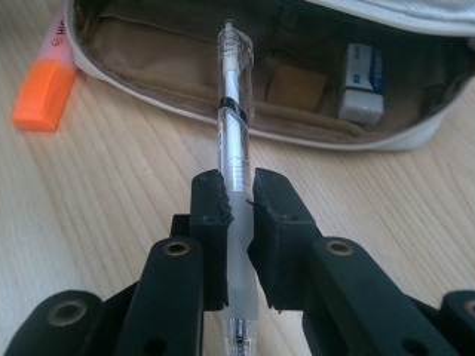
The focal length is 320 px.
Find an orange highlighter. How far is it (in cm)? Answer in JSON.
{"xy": [46, 92], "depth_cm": 18.2}
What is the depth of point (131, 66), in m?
0.19
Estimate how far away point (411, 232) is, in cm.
14.3
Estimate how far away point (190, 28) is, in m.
0.20
